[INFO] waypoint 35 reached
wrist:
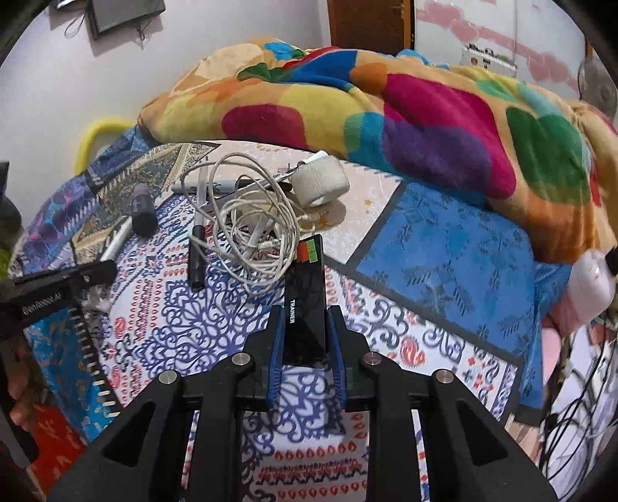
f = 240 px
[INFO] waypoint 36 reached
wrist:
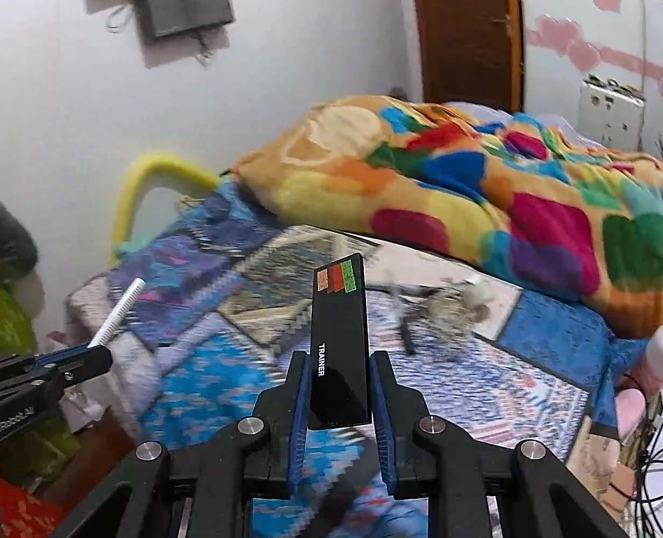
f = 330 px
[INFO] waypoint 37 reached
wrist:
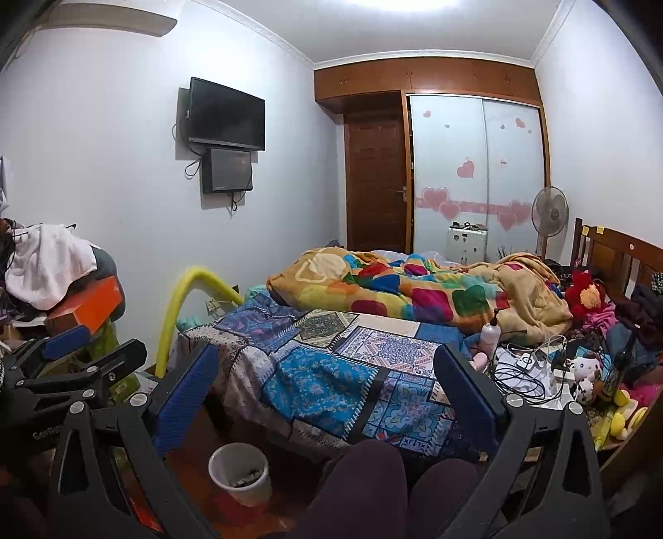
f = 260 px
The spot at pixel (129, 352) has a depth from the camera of 123 millimeters.
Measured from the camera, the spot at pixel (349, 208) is 3380 millimeters away.
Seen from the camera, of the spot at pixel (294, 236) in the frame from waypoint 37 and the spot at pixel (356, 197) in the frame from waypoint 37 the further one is the spot at pixel (356, 197) in the frame from waypoint 37.
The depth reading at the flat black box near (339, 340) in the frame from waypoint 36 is 128 millimeters.
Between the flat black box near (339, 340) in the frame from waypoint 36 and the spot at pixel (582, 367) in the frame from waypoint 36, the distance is 337 millimeters.
